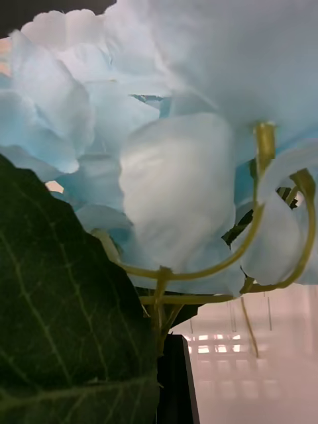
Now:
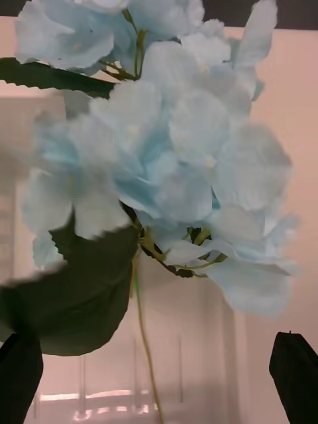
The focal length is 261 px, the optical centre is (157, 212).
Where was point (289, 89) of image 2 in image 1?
out of view
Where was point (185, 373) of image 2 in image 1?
[273, 308]
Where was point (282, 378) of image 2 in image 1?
out of view
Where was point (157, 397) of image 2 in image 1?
[250, 327]
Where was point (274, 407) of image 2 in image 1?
out of view
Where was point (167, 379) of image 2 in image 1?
[257, 312]
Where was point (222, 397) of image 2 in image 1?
[308, 328]
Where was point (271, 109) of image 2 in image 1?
out of view
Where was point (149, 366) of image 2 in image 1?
[241, 302]
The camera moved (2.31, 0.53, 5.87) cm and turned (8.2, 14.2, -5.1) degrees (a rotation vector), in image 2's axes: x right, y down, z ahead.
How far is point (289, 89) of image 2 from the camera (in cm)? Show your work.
Same point in image 1: out of view, so can't triangulate
Depth ≈ 36.6 cm
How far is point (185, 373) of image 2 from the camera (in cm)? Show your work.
Same point in image 1: (273, 308)
Lens distortion: too large to triangulate
Depth ≈ 29.5 cm
